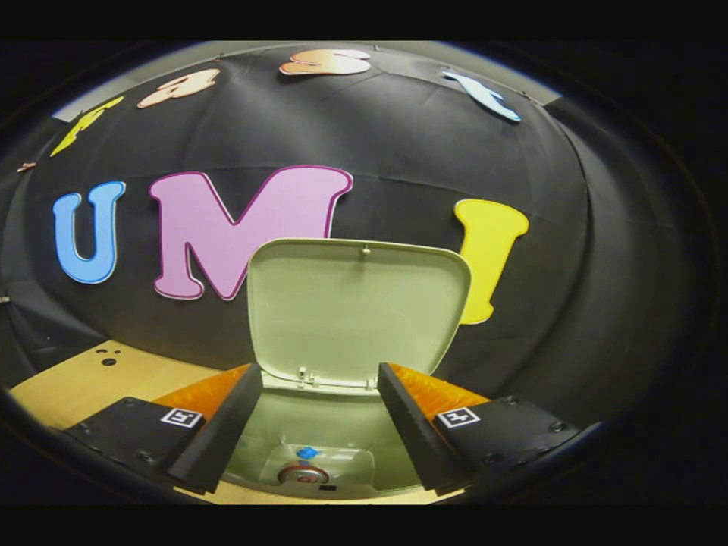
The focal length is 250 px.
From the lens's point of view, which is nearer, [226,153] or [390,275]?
[390,275]

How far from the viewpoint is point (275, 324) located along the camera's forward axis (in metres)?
0.213

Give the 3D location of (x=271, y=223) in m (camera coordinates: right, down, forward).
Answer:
(-0.139, -0.088, 0.341)

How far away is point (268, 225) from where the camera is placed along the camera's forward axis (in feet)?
1.121

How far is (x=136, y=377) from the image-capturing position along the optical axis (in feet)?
1.247

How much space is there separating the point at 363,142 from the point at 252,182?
0.186 m

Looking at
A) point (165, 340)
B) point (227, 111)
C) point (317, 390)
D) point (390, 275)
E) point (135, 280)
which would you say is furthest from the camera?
point (165, 340)

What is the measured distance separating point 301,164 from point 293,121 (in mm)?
92

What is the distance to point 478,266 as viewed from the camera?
0.426 metres

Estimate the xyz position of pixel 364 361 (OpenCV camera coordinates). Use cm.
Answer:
(0.3, 10.6, 23.9)

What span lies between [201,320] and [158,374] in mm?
342

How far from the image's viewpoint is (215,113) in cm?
26.5

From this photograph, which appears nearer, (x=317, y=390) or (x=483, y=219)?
(x=317, y=390)

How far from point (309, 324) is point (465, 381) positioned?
0.590m

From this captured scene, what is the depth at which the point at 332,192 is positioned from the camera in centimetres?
33.9

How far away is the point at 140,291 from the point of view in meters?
0.346

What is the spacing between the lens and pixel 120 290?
335mm
